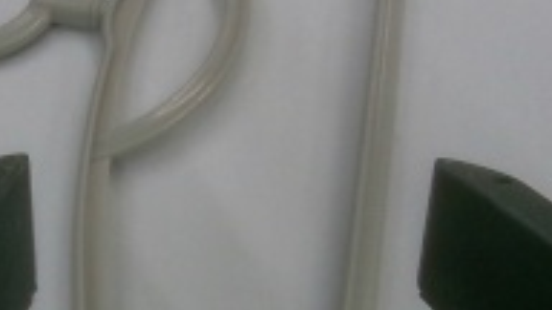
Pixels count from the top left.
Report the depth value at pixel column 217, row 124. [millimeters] 217 mm
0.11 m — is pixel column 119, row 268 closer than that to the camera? nope
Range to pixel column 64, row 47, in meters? 0.222 m
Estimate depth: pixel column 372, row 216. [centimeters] 20.8 cm
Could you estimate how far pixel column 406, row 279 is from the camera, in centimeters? 20.2 cm
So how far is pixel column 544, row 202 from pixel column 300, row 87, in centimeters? 14.6 cm
